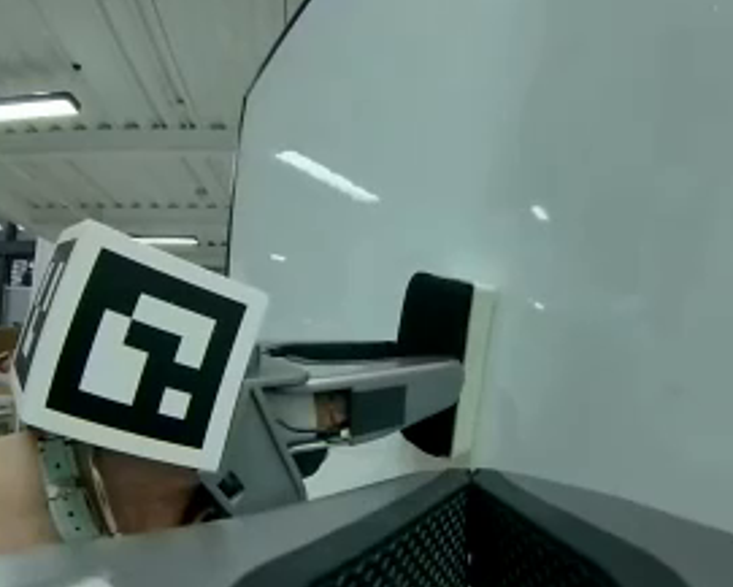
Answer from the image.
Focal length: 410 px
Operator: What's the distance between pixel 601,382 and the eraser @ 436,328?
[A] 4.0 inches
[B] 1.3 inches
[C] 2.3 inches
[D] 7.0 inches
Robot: A
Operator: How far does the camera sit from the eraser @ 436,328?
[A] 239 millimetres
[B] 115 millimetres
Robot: A
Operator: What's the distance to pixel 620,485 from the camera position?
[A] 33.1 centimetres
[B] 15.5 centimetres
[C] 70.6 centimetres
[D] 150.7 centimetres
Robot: B
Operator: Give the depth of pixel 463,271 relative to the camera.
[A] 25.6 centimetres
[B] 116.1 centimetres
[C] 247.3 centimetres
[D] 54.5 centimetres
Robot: A
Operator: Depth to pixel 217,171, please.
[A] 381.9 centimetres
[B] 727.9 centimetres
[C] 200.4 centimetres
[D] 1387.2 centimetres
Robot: A
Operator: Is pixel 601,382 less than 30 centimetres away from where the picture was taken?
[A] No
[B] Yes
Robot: B
